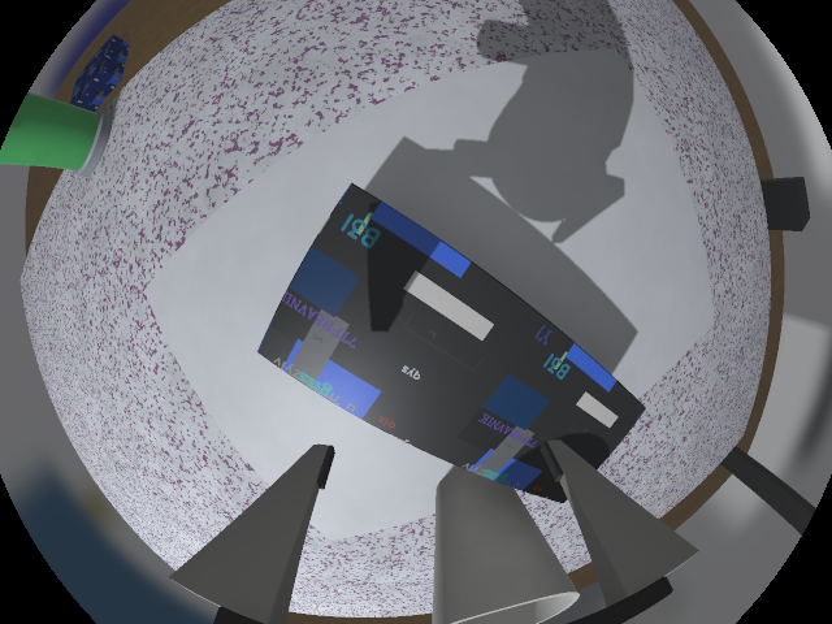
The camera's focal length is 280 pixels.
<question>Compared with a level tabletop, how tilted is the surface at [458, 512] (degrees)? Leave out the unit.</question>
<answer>84</answer>
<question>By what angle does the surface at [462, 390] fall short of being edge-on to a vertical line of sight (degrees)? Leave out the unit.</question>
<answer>90</answer>
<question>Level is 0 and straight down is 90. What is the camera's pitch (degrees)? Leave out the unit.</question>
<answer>79</answer>
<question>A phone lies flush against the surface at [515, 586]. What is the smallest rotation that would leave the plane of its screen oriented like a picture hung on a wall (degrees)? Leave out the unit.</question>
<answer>5</answer>
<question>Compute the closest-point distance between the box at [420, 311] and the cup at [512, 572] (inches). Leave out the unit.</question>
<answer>0.6</answer>
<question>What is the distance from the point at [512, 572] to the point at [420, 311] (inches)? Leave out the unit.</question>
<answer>6.1</answer>
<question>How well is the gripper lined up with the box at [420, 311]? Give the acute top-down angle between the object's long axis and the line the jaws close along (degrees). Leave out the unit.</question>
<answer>33</answer>
